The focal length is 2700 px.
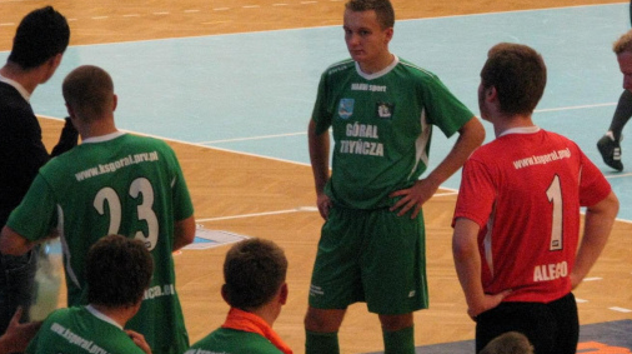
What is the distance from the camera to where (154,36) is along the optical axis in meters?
33.7

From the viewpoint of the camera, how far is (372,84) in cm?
1123

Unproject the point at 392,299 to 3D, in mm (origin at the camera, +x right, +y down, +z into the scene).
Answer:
(318, 507, 11184)

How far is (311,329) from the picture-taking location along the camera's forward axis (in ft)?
37.3

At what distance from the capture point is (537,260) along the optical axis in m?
9.07

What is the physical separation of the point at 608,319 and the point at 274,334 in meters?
6.85

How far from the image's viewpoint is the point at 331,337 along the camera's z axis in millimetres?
11340

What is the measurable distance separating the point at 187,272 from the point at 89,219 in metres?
7.24

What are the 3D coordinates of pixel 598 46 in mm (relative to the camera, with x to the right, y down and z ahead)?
(3287, -1509, 31402)

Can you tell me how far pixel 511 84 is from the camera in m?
8.88

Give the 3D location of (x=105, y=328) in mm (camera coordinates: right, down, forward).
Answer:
(-608, 437, 7808)

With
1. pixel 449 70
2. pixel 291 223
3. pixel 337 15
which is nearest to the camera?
pixel 291 223

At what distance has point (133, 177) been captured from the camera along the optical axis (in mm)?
9161

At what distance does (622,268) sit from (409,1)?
73.6 feet

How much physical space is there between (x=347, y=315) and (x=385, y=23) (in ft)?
13.0

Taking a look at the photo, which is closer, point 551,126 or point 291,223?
point 291,223

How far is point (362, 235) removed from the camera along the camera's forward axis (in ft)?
36.7

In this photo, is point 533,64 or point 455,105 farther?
point 455,105

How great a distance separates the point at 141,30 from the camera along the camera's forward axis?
34635 millimetres

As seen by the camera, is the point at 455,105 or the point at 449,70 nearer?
the point at 455,105

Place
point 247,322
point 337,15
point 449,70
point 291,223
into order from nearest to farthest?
point 247,322 → point 291,223 → point 449,70 → point 337,15

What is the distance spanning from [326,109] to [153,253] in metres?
2.38

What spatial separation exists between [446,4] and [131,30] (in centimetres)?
537
